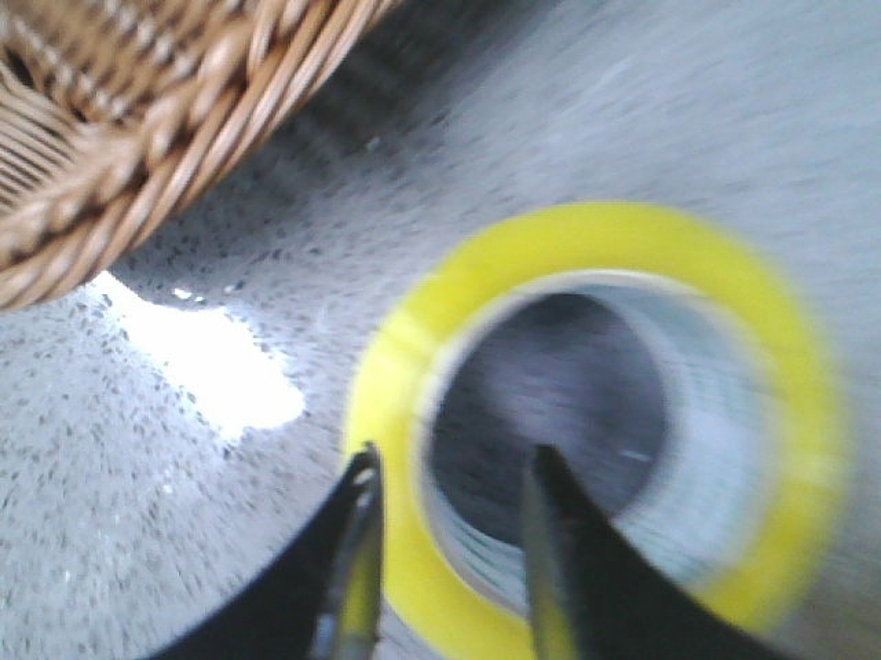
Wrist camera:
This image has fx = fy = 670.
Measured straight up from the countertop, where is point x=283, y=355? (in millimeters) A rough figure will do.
0
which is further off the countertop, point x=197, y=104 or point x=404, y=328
point x=197, y=104
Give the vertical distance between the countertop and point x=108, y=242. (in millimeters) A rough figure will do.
65
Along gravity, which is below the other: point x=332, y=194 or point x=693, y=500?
point x=332, y=194
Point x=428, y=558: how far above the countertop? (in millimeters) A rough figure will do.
46
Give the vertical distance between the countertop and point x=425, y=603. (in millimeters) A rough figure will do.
46
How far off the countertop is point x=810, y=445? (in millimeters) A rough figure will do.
47
